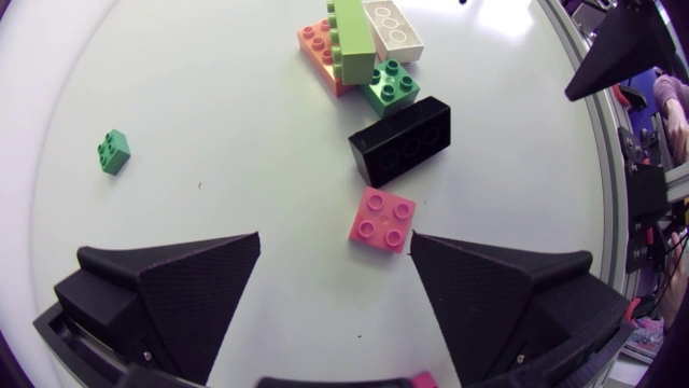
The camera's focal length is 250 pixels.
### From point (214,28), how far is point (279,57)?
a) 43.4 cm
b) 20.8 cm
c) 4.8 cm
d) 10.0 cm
d

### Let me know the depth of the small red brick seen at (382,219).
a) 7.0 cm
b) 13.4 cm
b

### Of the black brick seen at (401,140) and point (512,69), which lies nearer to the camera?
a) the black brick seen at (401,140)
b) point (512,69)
a

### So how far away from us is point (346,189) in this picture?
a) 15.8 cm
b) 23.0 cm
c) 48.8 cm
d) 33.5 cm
a

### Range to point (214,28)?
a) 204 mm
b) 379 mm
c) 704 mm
a

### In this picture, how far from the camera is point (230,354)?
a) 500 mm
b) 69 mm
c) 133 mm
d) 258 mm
c

